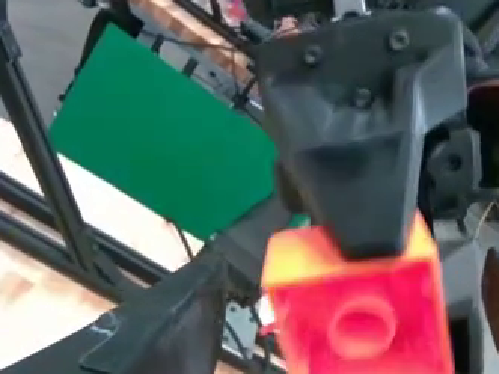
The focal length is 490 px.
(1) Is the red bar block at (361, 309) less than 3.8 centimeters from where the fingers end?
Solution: Yes.
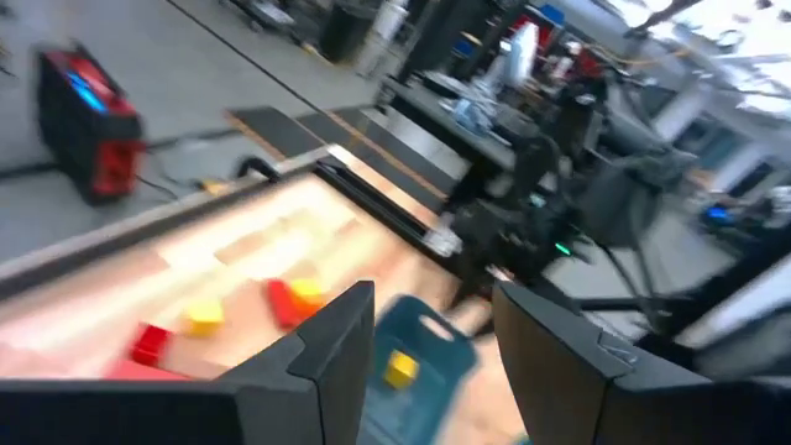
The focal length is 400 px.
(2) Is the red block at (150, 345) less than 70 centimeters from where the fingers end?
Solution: Yes.
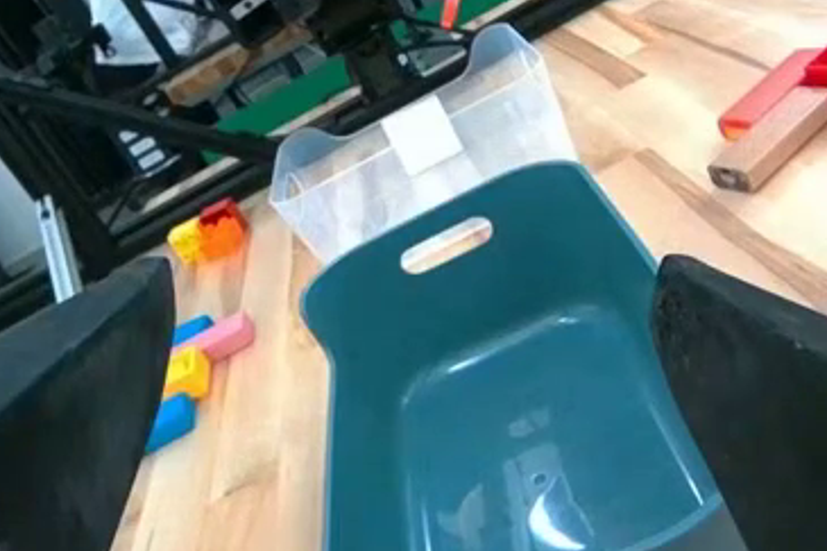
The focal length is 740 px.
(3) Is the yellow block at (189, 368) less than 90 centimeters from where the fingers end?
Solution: Yes.
